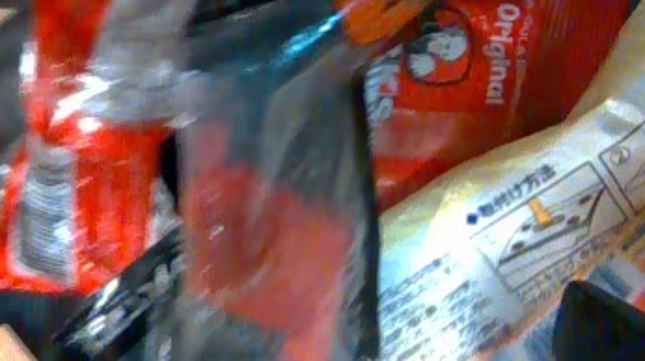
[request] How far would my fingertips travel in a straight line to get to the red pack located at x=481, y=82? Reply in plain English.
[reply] The distance from the fingertips to the red pack located at x=481, y=82 is 7.7 cm.
